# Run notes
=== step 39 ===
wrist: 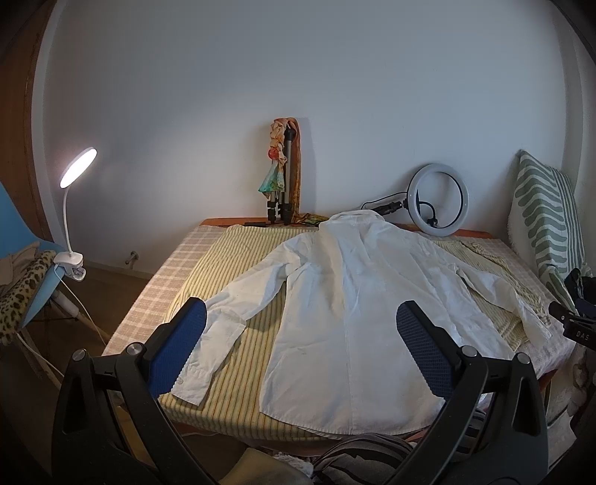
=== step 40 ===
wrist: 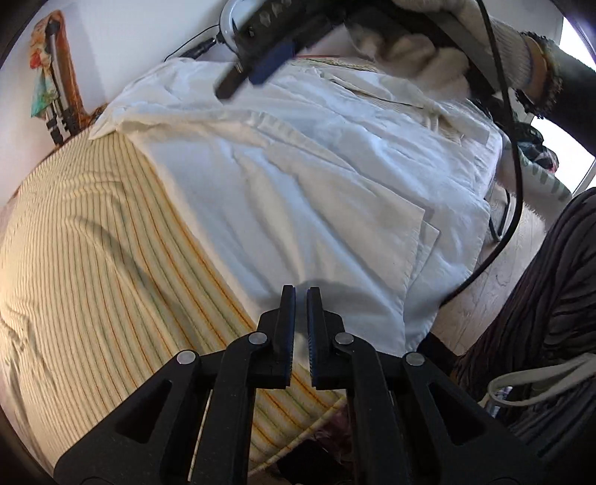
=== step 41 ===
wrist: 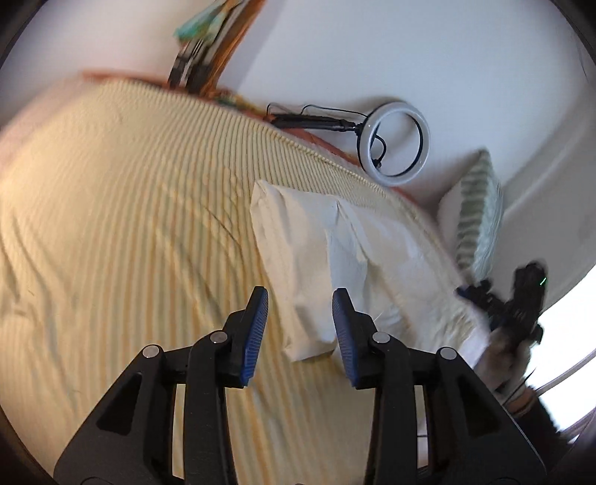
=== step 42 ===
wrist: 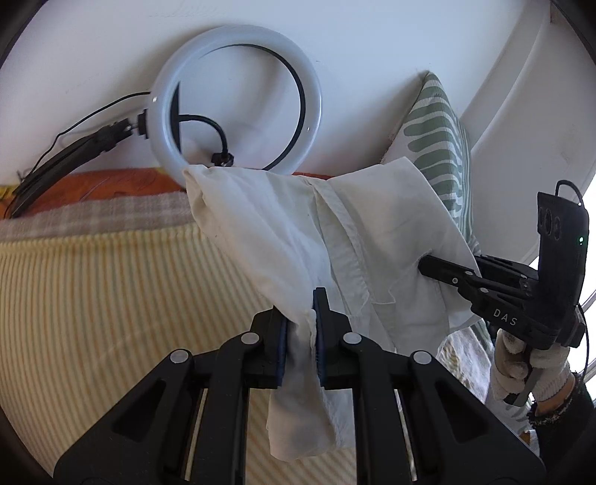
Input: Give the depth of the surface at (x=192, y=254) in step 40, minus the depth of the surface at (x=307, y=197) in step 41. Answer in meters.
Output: -0.112 m
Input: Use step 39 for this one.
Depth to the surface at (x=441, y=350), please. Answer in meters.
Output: Roughly 0.066 m
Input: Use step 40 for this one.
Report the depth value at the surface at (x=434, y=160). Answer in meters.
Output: Roughly 0.229 m
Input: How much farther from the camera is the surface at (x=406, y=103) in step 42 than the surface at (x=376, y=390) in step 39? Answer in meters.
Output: 0.232 m
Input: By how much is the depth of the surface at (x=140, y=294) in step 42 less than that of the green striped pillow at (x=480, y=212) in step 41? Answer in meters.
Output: 0.541 m
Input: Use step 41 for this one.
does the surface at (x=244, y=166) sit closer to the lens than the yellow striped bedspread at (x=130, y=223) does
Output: No
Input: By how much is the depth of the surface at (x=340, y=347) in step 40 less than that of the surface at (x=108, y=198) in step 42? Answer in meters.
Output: 0.137 m
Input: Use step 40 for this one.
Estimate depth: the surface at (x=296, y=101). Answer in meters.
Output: Roughly 0.268 m
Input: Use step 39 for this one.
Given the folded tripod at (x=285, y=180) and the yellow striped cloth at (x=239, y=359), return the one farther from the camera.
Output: The folded tripod
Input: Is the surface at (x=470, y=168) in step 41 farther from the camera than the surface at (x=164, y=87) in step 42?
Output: Yes
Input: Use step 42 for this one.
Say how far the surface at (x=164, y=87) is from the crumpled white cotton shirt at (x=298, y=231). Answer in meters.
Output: Roughly 0.229 m
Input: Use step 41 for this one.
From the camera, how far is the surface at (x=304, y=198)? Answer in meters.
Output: Roughly 0.247 m
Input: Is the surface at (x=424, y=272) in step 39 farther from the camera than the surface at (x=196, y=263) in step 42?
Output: Yes
